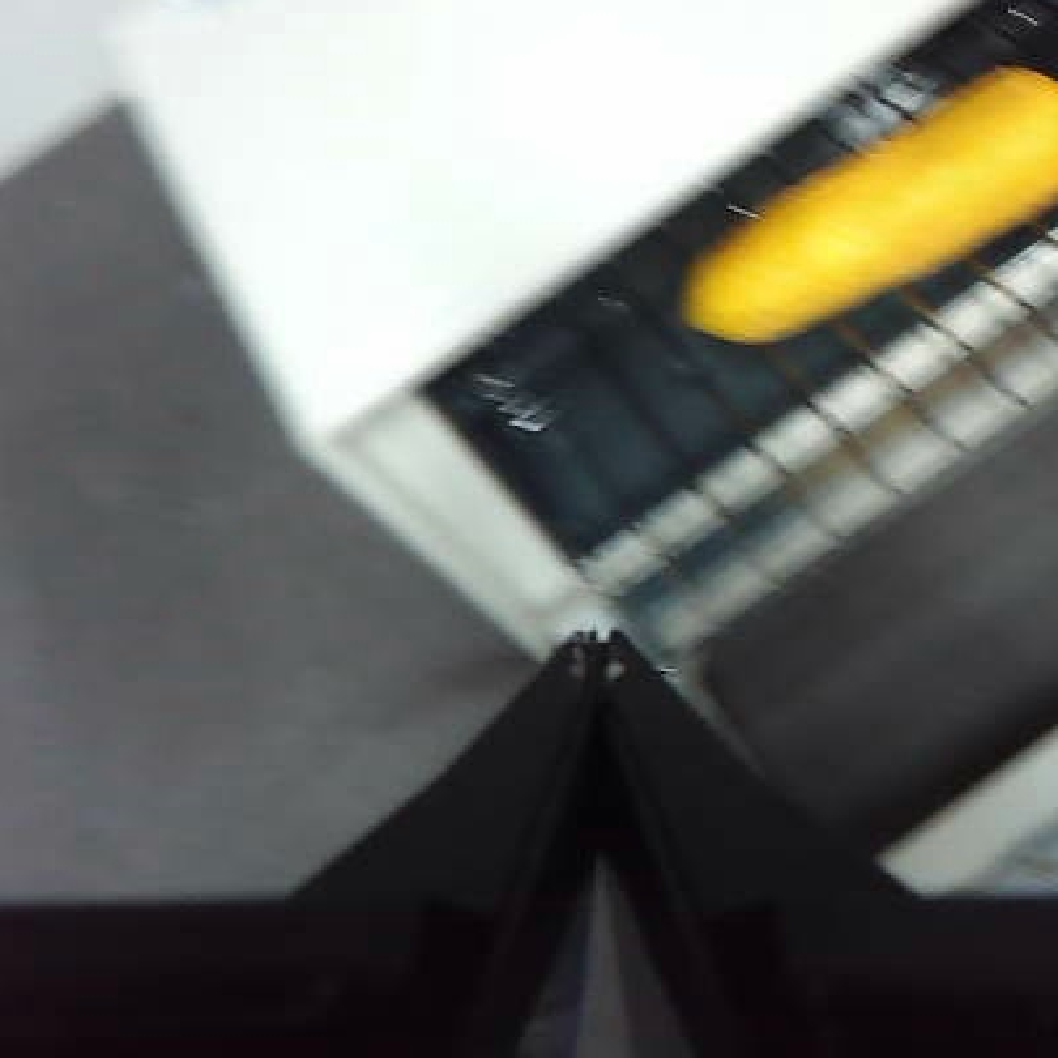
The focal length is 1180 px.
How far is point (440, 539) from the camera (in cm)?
35.2
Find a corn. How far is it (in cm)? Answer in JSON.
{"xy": [892, 199], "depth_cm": 32.5}
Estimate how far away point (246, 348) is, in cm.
60.2
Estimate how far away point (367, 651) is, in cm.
49.0
